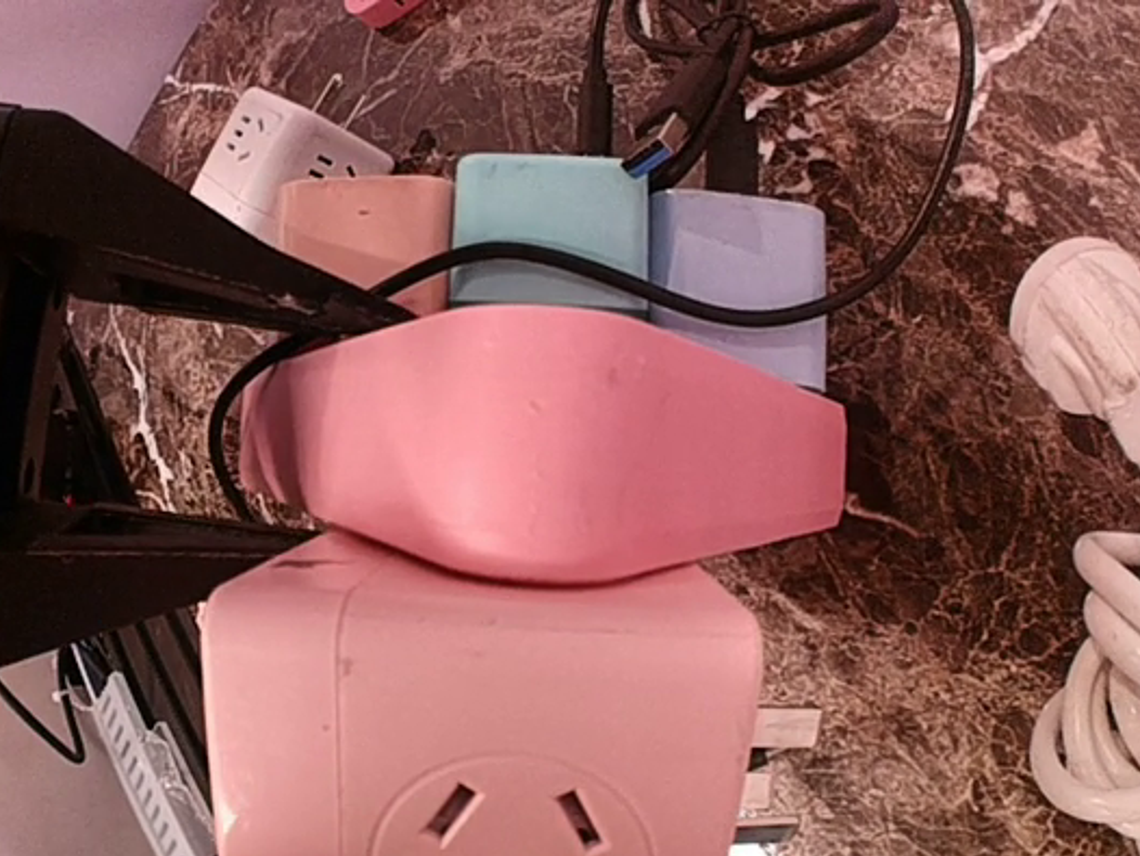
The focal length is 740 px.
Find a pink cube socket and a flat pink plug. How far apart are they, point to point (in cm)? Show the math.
Pink cube socket: at (484, 802), depth ≈ 7.2 cm
Flat pink plug: at (547, 445), depth ≈ 7.8 cm
Offset in the image plane ≈ 3.7 cm
Depth offset = 7.8 - 7.2 = 0.6 cm
Total distance = √(offset in the image plane² + depth offset²) = √(3.7² + 0.6²) = 3.7 cm
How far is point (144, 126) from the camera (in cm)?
44.8
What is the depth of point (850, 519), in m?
0.176
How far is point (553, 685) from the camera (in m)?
0.070
